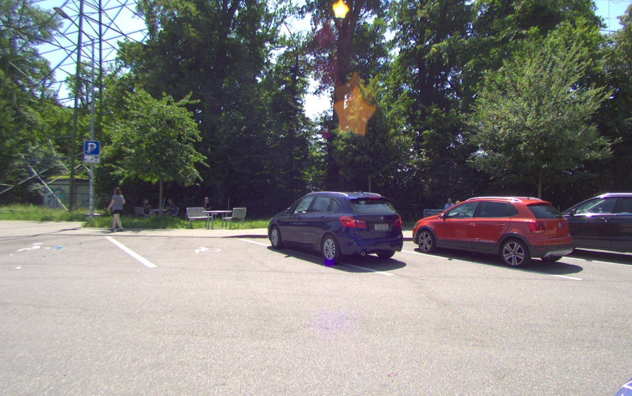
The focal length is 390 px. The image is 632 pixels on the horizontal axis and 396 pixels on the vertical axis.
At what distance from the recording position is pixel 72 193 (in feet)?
124

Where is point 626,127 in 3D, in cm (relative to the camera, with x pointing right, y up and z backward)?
(1609, 353, -1960)

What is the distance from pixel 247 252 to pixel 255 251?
226 mm

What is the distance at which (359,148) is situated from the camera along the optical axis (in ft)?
58.3

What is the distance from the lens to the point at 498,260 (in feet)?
29.0

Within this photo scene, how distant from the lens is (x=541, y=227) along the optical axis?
7942mm

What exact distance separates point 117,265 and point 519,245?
27.6ft

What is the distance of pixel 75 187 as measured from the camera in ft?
124

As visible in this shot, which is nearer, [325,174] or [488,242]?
[488,242]

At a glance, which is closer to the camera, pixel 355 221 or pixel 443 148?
pixel 355 221

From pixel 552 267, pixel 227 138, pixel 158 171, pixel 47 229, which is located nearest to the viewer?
pixel 552 267

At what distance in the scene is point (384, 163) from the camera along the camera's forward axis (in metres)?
17.9

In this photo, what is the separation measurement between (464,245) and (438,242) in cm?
79

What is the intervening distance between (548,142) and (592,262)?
8.43 m

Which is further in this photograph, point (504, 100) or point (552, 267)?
point (504, 100)

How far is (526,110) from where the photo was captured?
54.8 feet

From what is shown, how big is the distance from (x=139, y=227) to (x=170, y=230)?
6.95 feet

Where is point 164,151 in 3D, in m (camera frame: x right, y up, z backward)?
(-7.02, 2.10, -18.12)

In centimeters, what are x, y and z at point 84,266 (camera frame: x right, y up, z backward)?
(-464, -133, -790)

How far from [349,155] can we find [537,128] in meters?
8.05

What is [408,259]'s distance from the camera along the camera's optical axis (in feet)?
29.5

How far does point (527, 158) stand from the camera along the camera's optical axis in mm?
17943

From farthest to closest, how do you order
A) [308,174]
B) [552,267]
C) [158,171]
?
[308,174] → [158,171] → [552,267]
